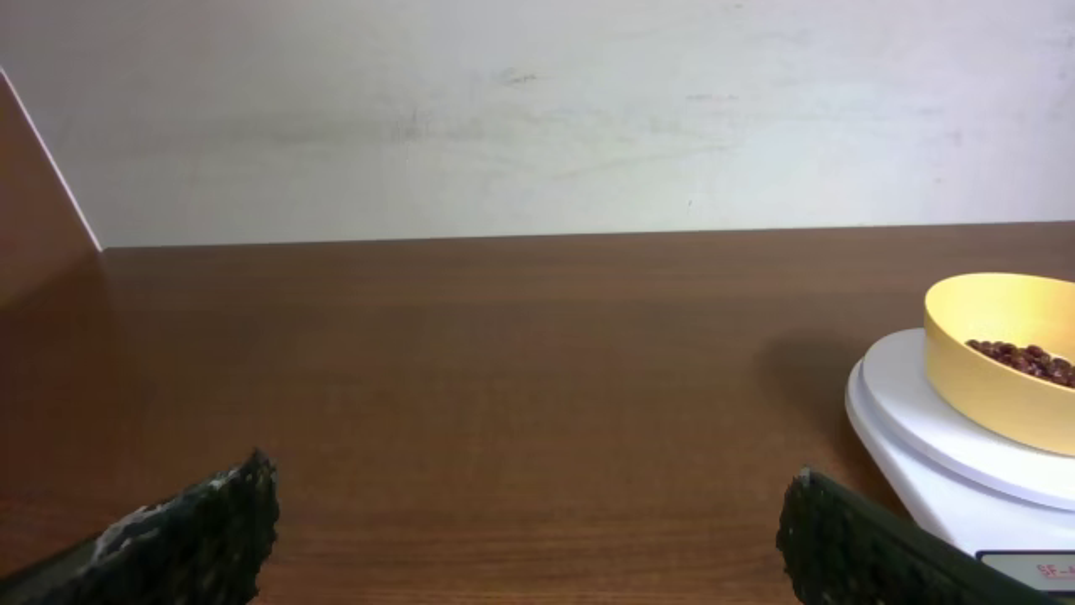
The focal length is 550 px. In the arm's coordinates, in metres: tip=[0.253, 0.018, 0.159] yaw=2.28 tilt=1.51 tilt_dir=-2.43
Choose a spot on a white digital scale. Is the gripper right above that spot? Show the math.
White digital scale: pixel (983, 488)
Where the gripper would land: below the image
Error right in the image ~ 0.214 m
Error up in the image ~ 0.122 m
Image right, in the arm's axes = (cos(yaw), sin(yaw)) = (cos(2.28), sin(2.28)) = (-0.651, 0.759)
Image up, in the arm's axes = (-sin(yaw), cos(yaw)) = (-0.759, -0.651)
Move = error right * image right + error up * image up = 0.214 * (-0.651, 0.759) + 0.122 * (-0.759, -0.651) = (-0.232, 0.083) m
Target = tip + move = (0.253, 0.018) + (-0.232, 0.083) = (0.021, 0.101) m
Length of the move = sqrt((-0.232)**2 + 0.083**2) = 0.246 m
Lined up (within 0.02 m)? 0.246 >= 0.02, so no
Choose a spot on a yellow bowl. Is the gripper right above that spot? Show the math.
Yellow bowl: pixel (995, 308)
Where the gripper would land: below the image
Error right in the image ~ 0.276 m
Error up in the image ~ 0.220 m
Image right, in the arm's axes = (cos(yaw), sin(yaw)) = (cos(2.28), sin(2.28)) = (-0.651, 0.759)
Image up, in the arm's axes = (-sin(yaw), cos(yaw)) = (-0.759, -0.651)
Move = error right * image right + error up * image up = 0.276 * (-0.651, 0.759) + 0.220 * (-0.759, -0.651) = (-0.347, 0.066) m
Target = tip + move = (0.253, 0.018) + (-0.347, 0.066) = (-0.094, 0.084) m
Length of the move = sqrt((-0.347)**2 + 0.066**2) = 0.353 m
Lined up (within 0.02 m)? 0.353 >= 0.02, so no
